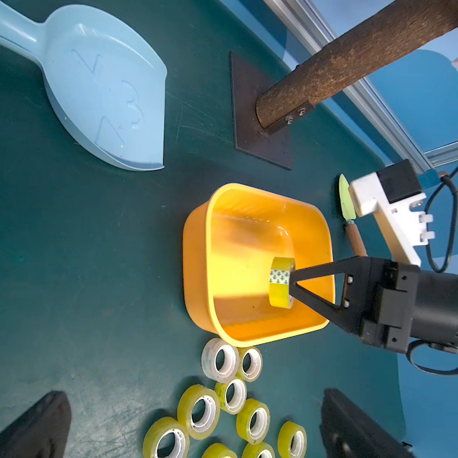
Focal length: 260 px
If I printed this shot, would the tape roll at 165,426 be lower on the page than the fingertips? Yes.
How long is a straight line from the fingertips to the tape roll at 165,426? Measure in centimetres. The gap between the jaw tips and the tape roll at 165,426 is about 20 centimetres.
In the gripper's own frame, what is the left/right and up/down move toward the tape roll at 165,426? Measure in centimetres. In the gripper's own frame, pointing the fingers straight at the tape roll at 165,426 calls for a shift of 3 centimetres left and 18 centimetres down.
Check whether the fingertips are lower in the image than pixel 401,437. No.
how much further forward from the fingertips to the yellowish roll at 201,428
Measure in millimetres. Projected onto the approach axis, the distance from the fingertips to the yellowish roll at 201,428 comes to 102 millimetres.
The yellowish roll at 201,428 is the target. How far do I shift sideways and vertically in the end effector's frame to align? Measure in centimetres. The sideways and vertical offset from the gripper's axis to the yellowish roll at 201,428 is 1 centimetre to the right and 20 centimetres down.
